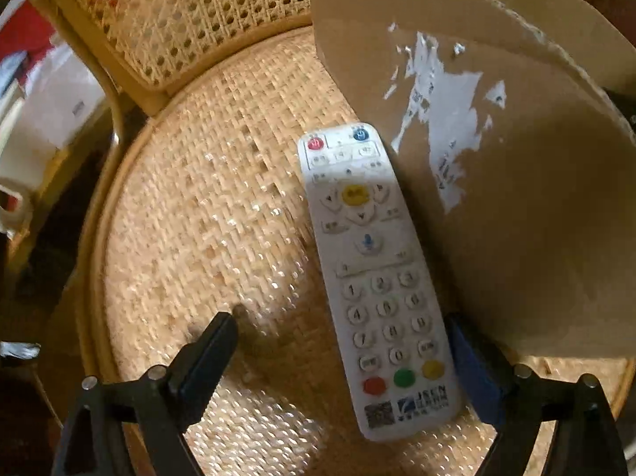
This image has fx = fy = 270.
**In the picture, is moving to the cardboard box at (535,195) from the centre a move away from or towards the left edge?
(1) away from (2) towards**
1

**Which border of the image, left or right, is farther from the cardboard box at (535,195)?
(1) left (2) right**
1

